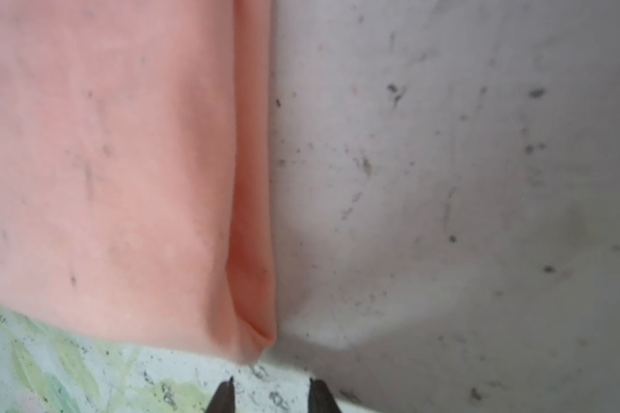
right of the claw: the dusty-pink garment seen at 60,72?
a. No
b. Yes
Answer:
a.
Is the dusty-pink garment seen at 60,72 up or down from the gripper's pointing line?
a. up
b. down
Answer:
a.
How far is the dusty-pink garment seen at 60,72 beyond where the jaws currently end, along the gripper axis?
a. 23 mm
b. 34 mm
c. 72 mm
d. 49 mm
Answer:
a.
